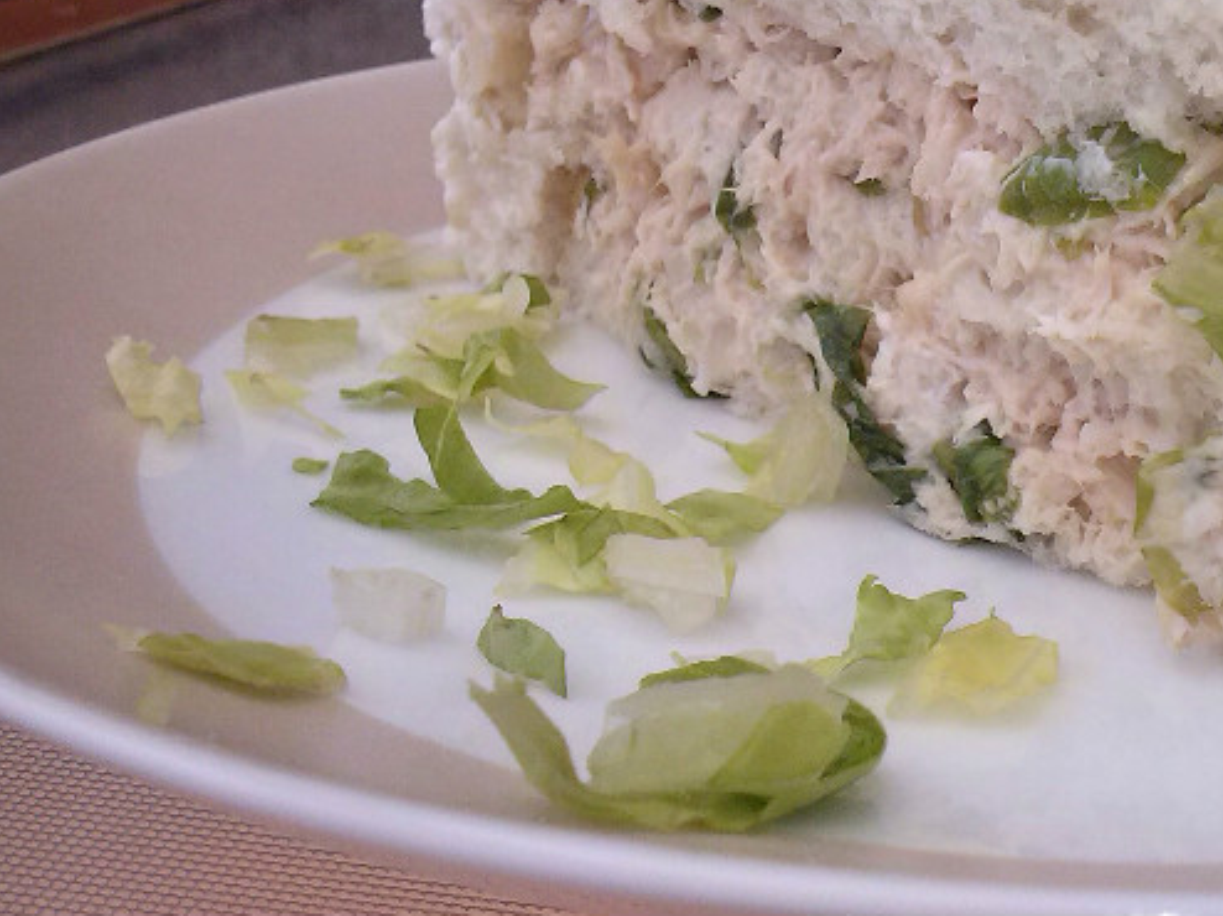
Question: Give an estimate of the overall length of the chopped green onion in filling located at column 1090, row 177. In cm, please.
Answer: Around 1.9 cm

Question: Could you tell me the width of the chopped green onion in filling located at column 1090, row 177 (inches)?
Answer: Around 0.3 in

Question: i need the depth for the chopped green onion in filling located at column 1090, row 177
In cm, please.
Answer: Around 27.8 cm

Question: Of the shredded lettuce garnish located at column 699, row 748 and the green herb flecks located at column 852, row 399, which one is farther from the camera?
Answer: The green herb flecks

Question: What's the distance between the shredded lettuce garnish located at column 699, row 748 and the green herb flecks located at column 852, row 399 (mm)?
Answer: Around 83 mm

